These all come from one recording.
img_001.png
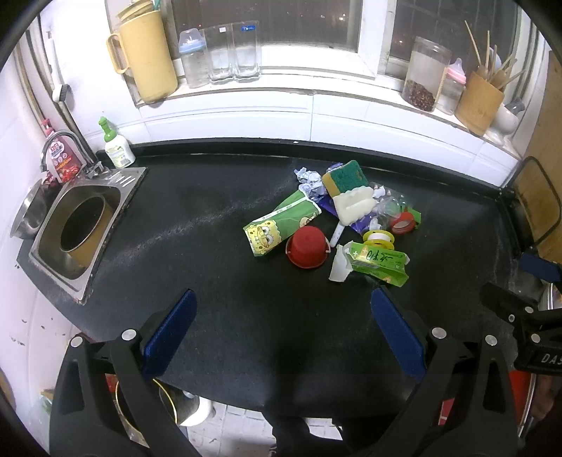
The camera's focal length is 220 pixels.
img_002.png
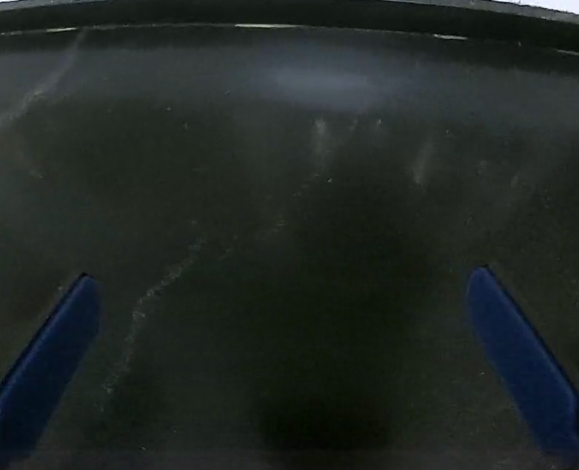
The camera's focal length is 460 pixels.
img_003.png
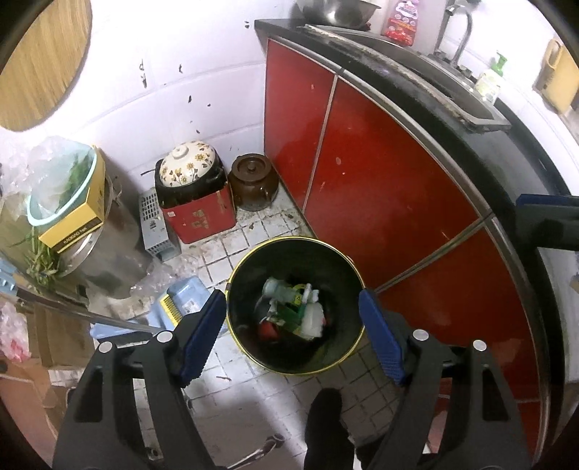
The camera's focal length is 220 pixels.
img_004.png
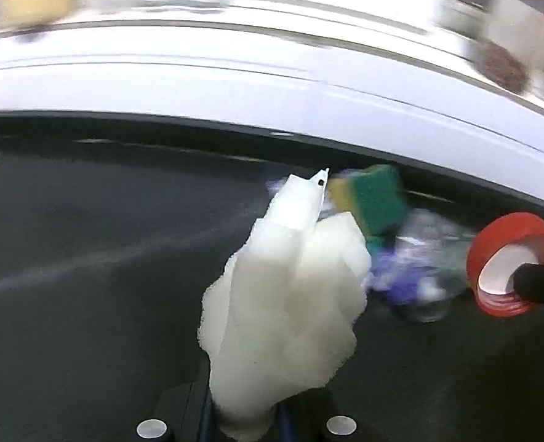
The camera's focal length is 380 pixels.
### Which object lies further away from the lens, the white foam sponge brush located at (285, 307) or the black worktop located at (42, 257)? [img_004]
Farther: the black worktop

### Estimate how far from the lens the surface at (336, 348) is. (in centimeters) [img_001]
The depth is 27.8 cm.

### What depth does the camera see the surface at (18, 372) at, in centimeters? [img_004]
Depth: 24.1 cm.

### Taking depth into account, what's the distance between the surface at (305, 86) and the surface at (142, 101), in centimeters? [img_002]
About 15.6 cm apart.

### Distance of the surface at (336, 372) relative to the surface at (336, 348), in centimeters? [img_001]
That's roughly 3.9 cm.

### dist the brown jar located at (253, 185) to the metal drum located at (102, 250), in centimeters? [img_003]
Approximately 62.2 cm.

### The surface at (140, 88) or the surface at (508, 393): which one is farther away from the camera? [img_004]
Looks like the surface at (140, 88).

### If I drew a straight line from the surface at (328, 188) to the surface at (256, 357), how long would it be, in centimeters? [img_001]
30.7 cm

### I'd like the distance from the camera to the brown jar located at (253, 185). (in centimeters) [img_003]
The depth is 85.7 cm.

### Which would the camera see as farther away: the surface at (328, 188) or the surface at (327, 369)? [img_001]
The surface at (328, 188).

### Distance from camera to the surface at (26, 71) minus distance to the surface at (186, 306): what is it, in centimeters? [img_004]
The surface at (26, 71) is 10.6 cm farther back.

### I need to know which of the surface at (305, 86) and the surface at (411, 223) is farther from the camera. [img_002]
The farther one is the surface at (305, 86).

